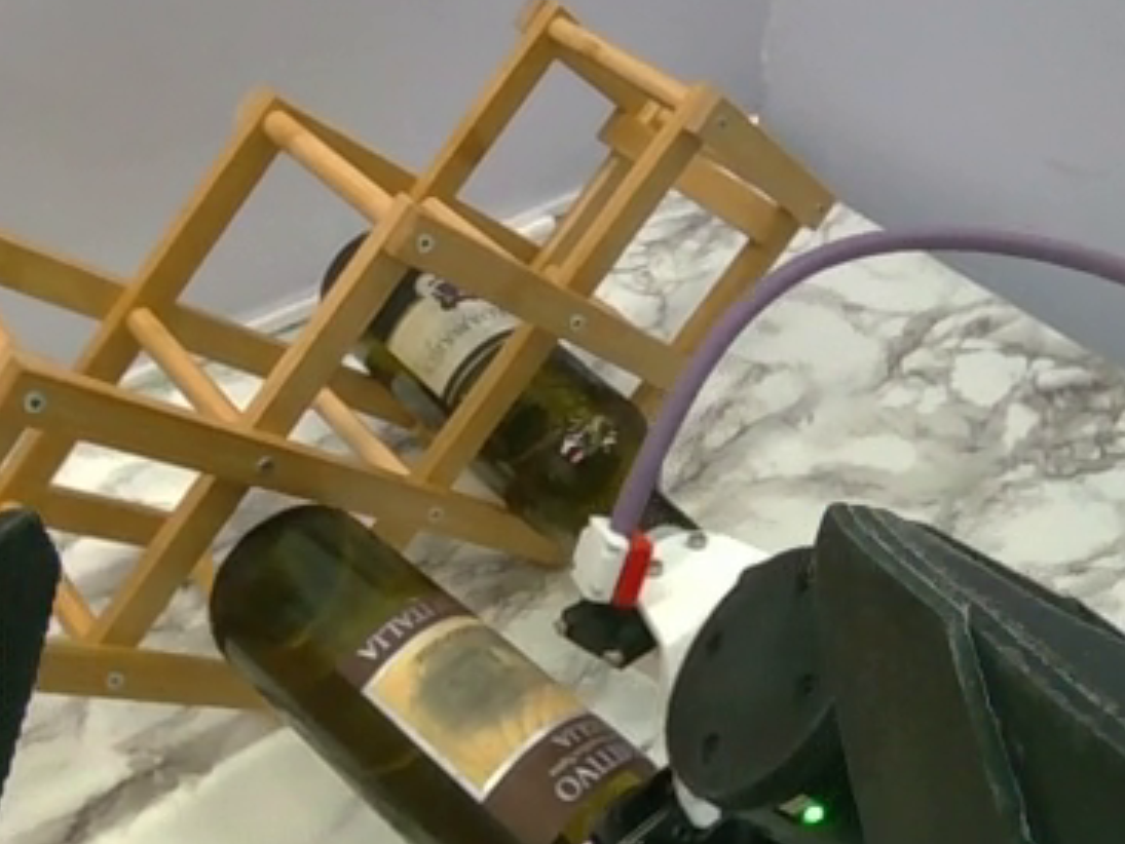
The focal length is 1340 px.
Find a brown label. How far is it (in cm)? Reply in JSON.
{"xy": [497, 722], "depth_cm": 43.8}
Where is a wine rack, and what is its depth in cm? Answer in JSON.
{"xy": [688, 143], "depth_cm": 56.2}
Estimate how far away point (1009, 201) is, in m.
0.875
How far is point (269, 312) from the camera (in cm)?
84.2
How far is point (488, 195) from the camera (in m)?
0.907
